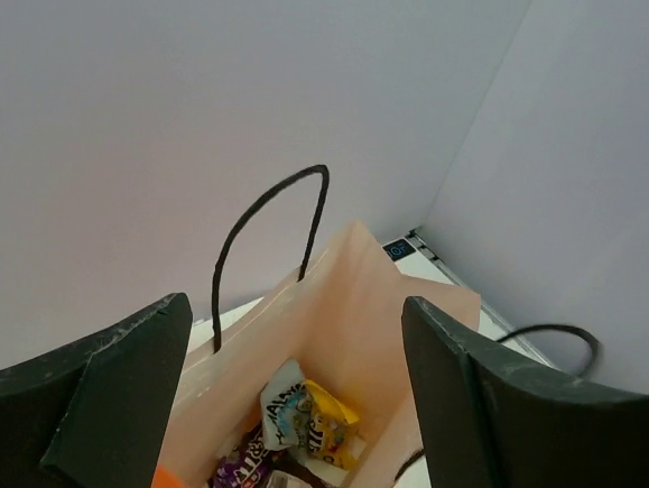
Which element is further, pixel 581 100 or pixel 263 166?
pixel 581 100

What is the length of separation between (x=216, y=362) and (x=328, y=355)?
18.4 centimetres

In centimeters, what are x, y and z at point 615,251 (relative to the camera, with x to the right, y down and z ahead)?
(35.9, 1.0, 54.8)

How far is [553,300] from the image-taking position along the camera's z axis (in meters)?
0.630

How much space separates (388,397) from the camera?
395 mm

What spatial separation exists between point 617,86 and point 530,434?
566 millimetres

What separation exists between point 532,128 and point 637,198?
14.9 centimetres

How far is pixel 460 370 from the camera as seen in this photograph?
90 millimetres

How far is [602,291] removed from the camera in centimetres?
57.3

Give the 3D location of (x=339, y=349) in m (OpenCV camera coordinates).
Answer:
(0.013, 0.096, 0.401)

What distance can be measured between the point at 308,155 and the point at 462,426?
0.423m

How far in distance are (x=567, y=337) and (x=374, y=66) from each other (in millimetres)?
456

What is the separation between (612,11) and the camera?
0.483 m

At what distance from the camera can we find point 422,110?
0.557 meters

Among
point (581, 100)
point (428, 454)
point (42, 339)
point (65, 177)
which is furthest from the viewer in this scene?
point (581, 100)

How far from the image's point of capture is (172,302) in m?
0.130

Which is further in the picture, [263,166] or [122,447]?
[263,166]

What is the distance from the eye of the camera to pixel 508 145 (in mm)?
618

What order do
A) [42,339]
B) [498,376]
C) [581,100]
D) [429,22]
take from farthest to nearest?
[581,100] → [429,22] → [42,339] → [498,376]

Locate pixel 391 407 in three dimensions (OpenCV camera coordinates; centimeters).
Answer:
(6.1, 14.9, 39.9)

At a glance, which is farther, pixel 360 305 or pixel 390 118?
pixel 390 118

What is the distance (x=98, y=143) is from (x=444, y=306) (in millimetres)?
284

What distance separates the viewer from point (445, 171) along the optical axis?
0.702 m
